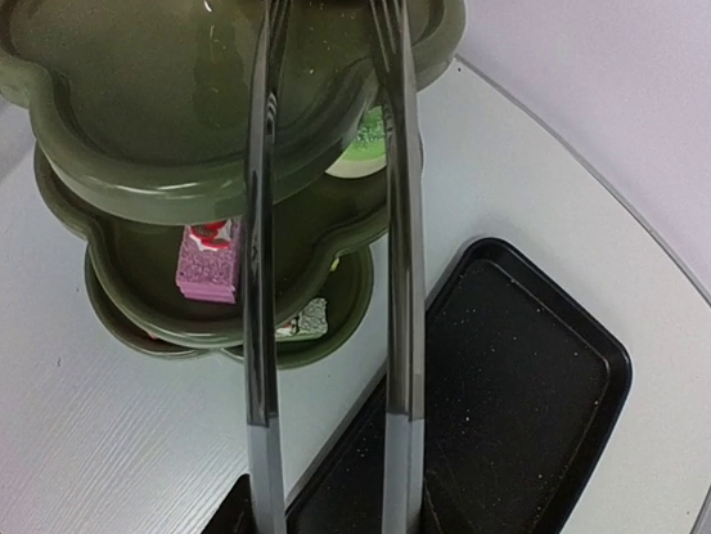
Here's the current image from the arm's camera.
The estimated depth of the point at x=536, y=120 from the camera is five hundred ten millimetres.
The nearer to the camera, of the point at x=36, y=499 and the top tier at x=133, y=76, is the top tier at x=133, y=76.
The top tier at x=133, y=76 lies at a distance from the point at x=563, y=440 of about four hundred sixty-two millimetres.
